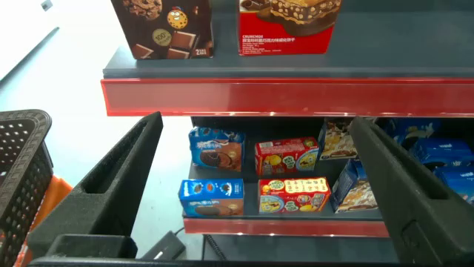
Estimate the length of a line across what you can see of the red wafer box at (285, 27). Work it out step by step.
Physical size ≈ 9.3 cm
Endpoints: (239, 27), (332, 27)
Size in the image = 332 - 239 = 93 px
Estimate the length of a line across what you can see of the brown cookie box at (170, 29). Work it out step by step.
Physical size ≈ 8.5 cm
Endpoints: (123, 29), (211, 29)
Size in the image = 211 - 123 = 88 px
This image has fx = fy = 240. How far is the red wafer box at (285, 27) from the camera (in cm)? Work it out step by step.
Distance = focal length · physical size / size in the image = 240 · 9.3 / 93 = 24.0 cm
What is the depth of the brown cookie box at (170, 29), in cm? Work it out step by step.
Distance = focal length · physical size / size in the image = 240 · 8.5 / 88 = 23.2 cm
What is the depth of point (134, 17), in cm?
22.4
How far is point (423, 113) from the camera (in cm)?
25.4
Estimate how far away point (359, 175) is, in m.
0.448
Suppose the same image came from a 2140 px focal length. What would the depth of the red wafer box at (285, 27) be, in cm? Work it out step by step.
Distance = focal length · physical size / size in the image = 2140 · 9.3 / 93 = 214.0 cm
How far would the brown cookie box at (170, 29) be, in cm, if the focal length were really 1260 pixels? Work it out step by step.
Distance = focal length · physical size / size in the image = 1260 · 8.5 / 88 = 121.7 cm
